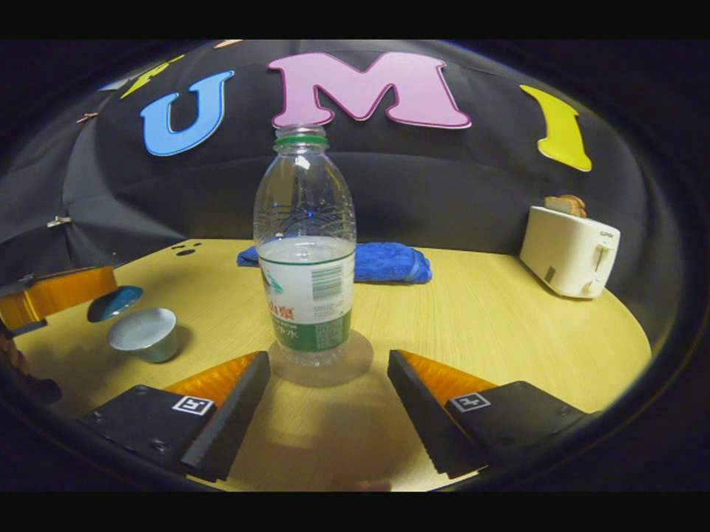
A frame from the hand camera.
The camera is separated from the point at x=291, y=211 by 12.9 cm.
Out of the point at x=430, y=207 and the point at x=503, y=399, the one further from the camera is the point at x=430, y=207.
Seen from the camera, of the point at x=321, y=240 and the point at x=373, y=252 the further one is the point at x=373, y=252.
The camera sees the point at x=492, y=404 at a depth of 7.0 cm.
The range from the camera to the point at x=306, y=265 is 14.1 cm.
